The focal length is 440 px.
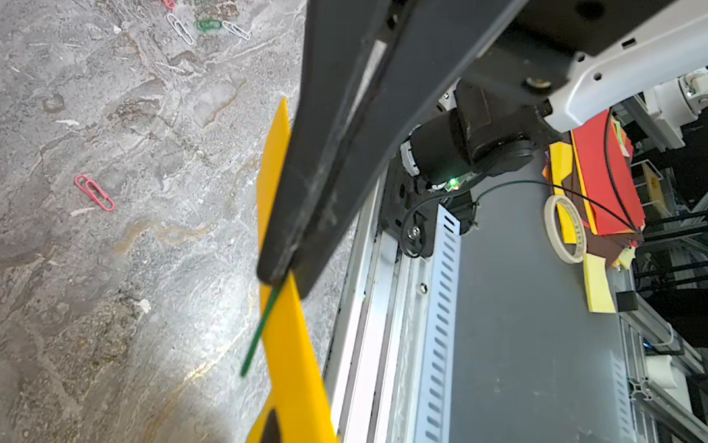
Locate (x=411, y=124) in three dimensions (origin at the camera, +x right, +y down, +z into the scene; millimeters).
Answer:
(10, -17, 81)

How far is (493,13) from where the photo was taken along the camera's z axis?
7.2 cm

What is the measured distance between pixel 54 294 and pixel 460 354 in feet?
1.166

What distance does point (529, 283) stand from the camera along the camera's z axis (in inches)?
23.11

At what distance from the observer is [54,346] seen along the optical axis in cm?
22.3

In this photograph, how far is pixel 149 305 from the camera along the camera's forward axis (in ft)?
0.860

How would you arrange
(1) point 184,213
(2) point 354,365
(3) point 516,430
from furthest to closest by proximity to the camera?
(3) point 516,430
(2) point 354,365
(1) point 184,213

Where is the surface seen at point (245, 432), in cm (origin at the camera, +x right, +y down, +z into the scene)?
(-7.1, 12.3, 28.8)

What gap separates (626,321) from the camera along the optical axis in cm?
75.3

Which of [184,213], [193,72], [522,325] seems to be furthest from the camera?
[522,325]

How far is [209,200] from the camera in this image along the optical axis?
0.305 meters

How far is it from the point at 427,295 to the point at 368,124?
1.236 ft

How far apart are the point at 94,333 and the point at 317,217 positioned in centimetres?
20.8

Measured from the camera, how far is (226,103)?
33.4cm

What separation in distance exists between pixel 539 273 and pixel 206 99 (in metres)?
0.469

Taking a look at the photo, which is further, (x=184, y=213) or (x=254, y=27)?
(x=254, y=27)

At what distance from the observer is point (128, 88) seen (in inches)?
11.00

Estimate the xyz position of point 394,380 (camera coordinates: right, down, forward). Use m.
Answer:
(0.029, 0.120, 0.388)

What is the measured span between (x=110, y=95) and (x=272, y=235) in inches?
9.50

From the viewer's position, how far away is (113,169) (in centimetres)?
26.3

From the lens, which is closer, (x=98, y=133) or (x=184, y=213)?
(x=98, y=133)

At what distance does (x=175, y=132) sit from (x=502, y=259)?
1.337ft

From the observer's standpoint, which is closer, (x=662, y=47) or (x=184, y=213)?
(x=184, y=213)
